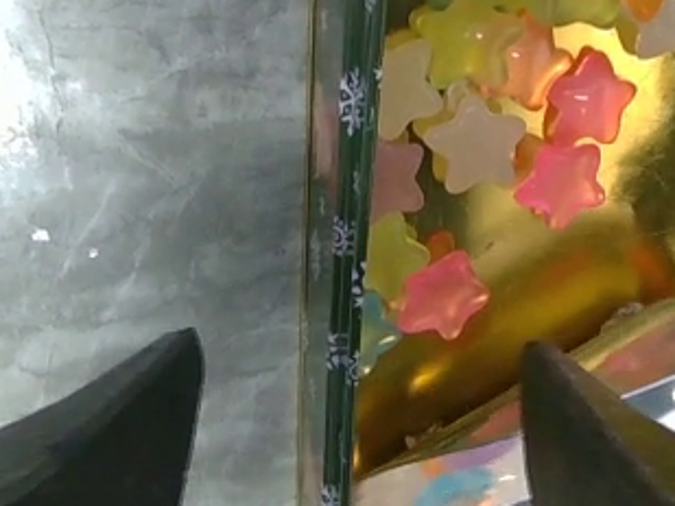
Q1. What's the distance from my viewpoint to the spot at (333,262)? In cm, please. Answer in JSON.
A1. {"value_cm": 15.0}

Q2. Could you estimate how far the spot at (608,352) is from the camera? In cm, please. Answer in JSON.
A2. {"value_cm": 19.2}

Q3. How far away from the viewer does the spot at (579,55) sit? In cm, please. Answer in JSON.
A3. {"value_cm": 17.9}

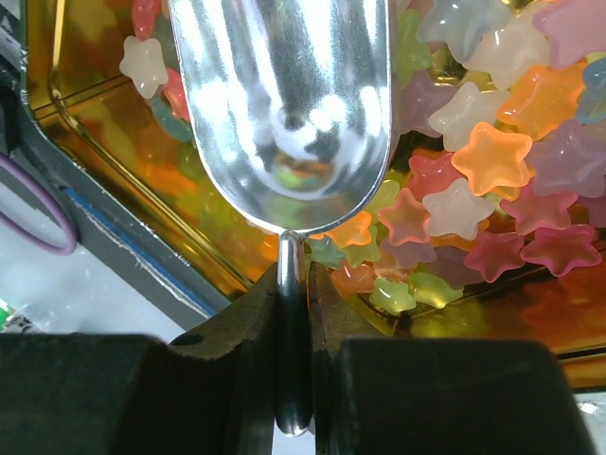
Q4. What's the distance from my viewpoint to the spot at (494,32)? In cm, please. Answer in JSON.
A4. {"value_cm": 9.2}

Q5. Could you estimate how far the spot at (539,209) is from the camera? In cm, please. Answer in JSON.
A5. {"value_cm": 11.3}

Q6. How far away from the viewer does the spot at (179,294) sit? In cm, please. Answer in JSON.
A6. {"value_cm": 27.2}

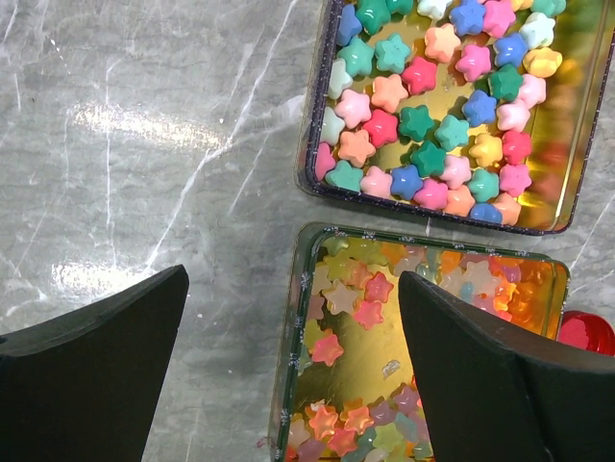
Q7. What's the distance from my viewpoint to the spot at (401,164)? In cm, please. Answer in JSON.
A7. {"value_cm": 25.5}

Q8. Could you estimate how far the spot at (381,39) is from the camera? In cm, please. Answer in JSON.
A8. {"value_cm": 23.4}

Q9. How far away from the viewer does the spot at (76,32) sit? In cm, please. Answer in JSON.
A9. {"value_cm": 21.4}

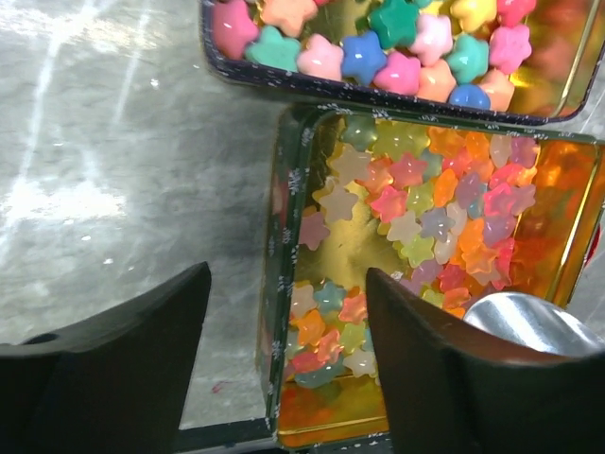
Q10. What's the distance from my viewpoint to the spot at (364,134)? In cm, please. Answer in JSON.
A10. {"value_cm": 18.9}

Q11. Could you estimate how far the spot at (82,229) is from the camera? In cm, please. Answer in JSON.
A11. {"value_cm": 17.7}

Q12. How far away from the viewer does the spot at (233,148) sit? In cm, please. Answer in JSON.
A12. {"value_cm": 18.4}

